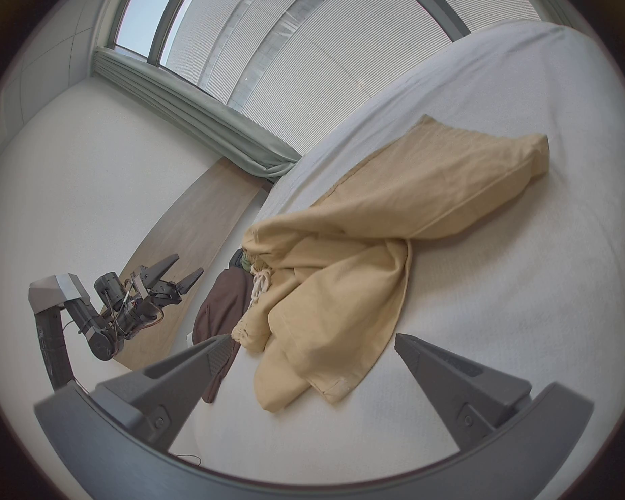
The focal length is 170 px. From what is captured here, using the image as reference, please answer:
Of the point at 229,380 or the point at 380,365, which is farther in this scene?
the point at 229,380

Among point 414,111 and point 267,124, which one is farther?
point 267,124

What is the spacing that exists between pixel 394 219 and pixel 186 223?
1.082m

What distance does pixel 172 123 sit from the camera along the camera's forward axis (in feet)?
3.116

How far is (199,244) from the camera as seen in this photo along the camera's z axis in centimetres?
87.0

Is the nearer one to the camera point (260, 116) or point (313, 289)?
point (313, 289)

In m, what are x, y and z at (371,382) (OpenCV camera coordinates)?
(0.041, 0.092, 0.099)

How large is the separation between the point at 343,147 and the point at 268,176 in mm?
867

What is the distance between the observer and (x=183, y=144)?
0.998 meters

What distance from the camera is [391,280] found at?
10.7 centimetres

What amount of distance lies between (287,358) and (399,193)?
169 mm

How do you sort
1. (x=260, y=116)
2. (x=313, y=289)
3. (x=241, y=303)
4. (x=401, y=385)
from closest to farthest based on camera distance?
1. (x=401, y=385)
2. (x=313, y=289)
3. (x=241, y=303)
4. (x=260, y=116)

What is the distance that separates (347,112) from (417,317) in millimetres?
1229

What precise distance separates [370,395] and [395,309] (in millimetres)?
62

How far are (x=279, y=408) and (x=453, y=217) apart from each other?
0.216 metres

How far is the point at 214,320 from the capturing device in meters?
0.380

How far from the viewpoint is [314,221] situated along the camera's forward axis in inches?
6.71

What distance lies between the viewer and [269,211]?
0.811 meters

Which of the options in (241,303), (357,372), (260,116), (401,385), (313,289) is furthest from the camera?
(260,116)

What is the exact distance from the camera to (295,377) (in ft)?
0.445

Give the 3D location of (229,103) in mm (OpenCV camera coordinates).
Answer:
(-590, -1037, 937)

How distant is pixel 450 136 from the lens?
149 millimetres

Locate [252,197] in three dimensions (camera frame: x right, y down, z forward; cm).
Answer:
(-42.9, -37.8, 118.4)
